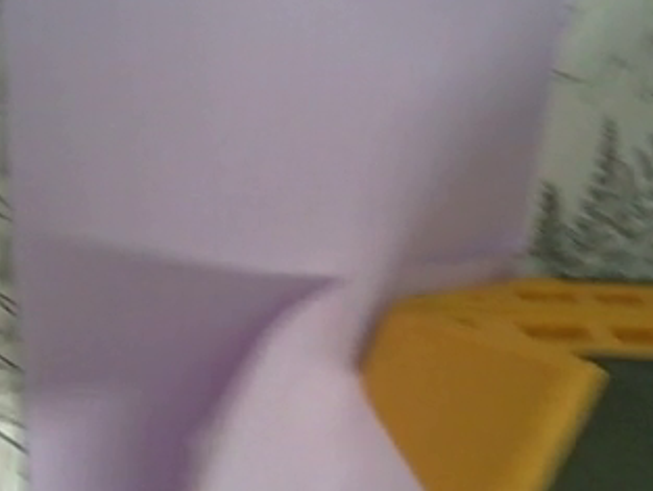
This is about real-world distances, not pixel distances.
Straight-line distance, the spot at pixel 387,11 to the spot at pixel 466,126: 2.7 centimetres.
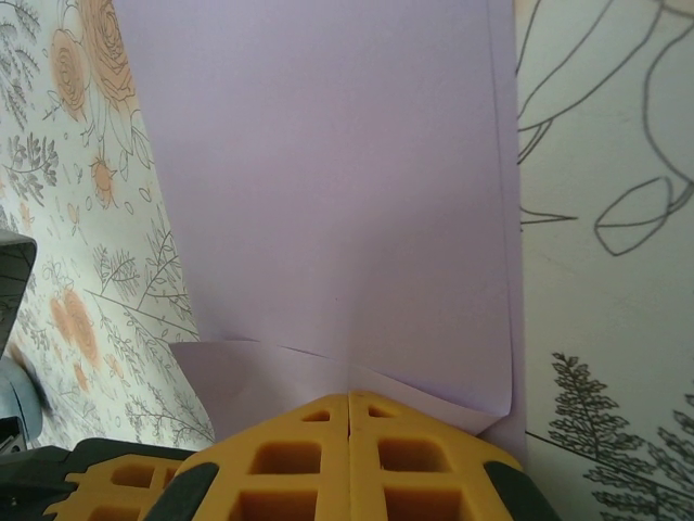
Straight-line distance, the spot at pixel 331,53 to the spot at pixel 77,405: 33.0 centimetres.
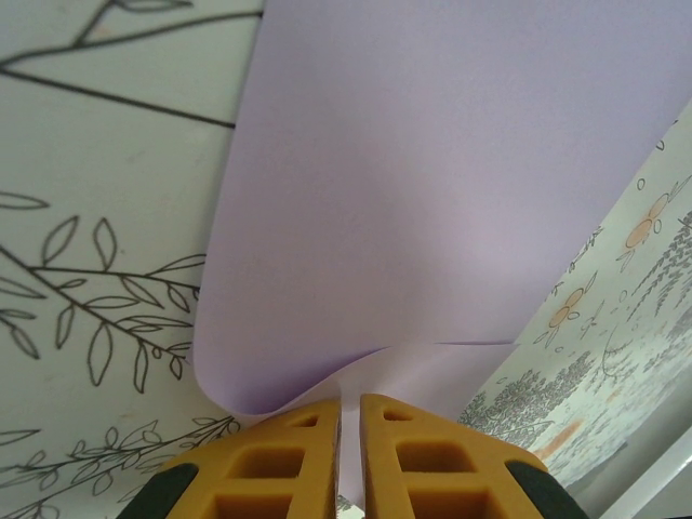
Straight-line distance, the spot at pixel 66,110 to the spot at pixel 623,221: 13.8 centimetres.
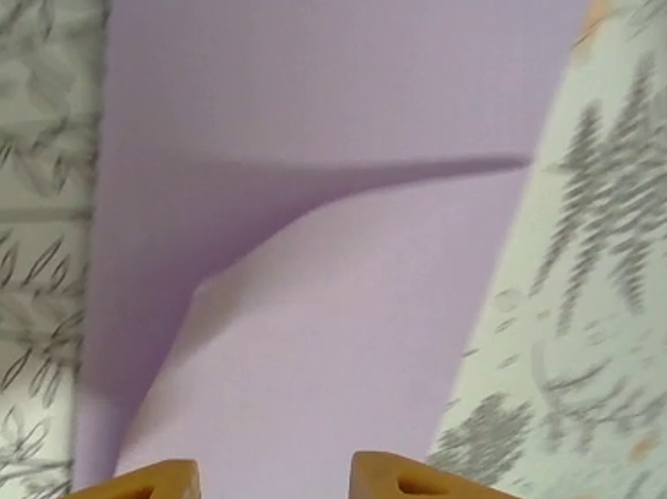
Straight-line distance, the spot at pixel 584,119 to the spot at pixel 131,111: 10.7 centimetres.
